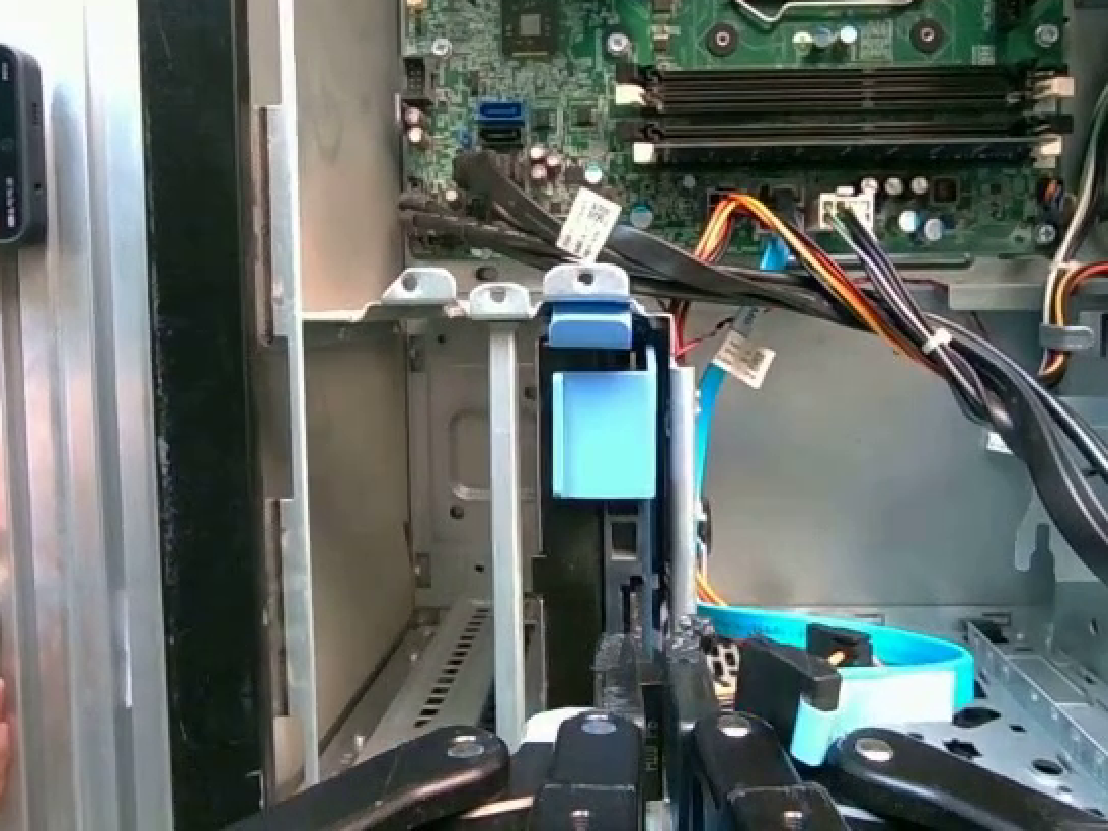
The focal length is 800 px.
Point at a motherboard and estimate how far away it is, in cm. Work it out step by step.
Location: (811, 37)
Opposite edges: (406, 60), (1062, 60)
Apparent size = 1062 - 406 = 656 px
True size ≈ 23.9 cm
Depth = focal length * true size / apparent size = 800 * 23.9 / 656 = 29.1 cm
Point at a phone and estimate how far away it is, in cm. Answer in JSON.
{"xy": [1, 189], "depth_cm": 31.2}
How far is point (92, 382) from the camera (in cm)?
32.9
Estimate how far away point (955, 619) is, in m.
0.32
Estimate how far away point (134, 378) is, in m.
0.33
